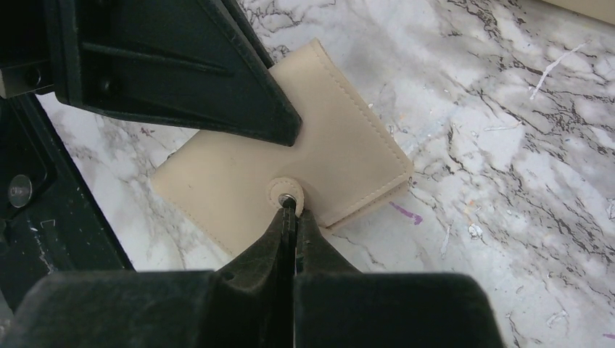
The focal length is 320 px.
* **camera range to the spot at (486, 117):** 0.185 m
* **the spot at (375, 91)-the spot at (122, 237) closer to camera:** the spot at (375, 91)
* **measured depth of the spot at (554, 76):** 0.177 m
